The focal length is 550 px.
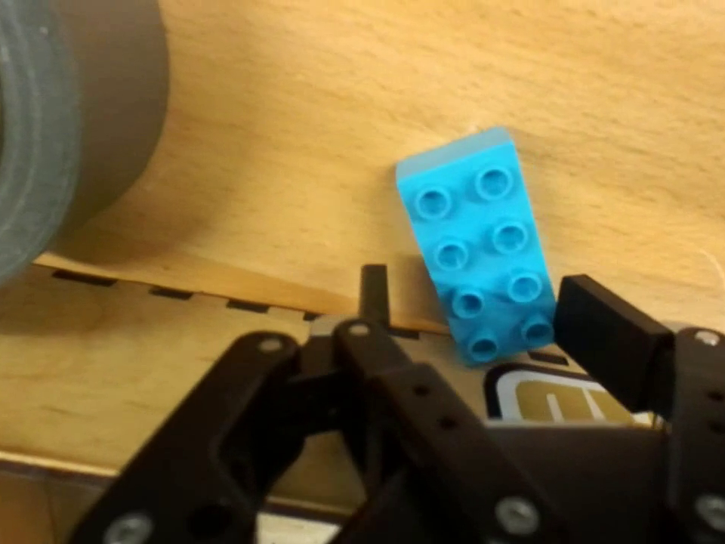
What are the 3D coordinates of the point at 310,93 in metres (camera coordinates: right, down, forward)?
(-0.016, -0.055, 0.173)

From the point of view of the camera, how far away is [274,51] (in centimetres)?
16.8

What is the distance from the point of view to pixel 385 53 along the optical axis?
0.544 ft

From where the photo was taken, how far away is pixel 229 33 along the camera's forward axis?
0.167m

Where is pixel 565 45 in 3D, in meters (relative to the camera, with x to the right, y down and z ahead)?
(0.059, -0.066, 0.161)

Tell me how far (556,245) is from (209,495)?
0.482 ft

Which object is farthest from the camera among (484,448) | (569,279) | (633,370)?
(569,279)

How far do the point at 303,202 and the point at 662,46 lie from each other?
0.119 metres

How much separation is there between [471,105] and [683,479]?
127 millimetres

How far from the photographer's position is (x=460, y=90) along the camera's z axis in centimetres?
16.8

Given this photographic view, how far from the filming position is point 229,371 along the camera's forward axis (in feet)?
0.350

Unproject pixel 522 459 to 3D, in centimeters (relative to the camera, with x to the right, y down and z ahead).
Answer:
(2.5, 2.9, 8.6)

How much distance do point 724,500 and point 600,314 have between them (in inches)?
2.86

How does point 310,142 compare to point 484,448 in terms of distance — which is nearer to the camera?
point 484,448

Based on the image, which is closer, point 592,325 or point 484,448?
point 484,448

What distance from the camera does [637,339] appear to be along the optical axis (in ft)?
0.403

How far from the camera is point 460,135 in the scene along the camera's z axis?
0.573 feet

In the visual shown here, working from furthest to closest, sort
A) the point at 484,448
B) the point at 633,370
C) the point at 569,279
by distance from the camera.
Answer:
the point at 569,279, the point at 633,370, the point at 484,448

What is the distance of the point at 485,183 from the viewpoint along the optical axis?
16.0cm

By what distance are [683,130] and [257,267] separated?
14.6 cm

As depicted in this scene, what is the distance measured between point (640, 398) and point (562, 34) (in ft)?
0.368

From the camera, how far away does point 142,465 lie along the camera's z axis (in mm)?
83
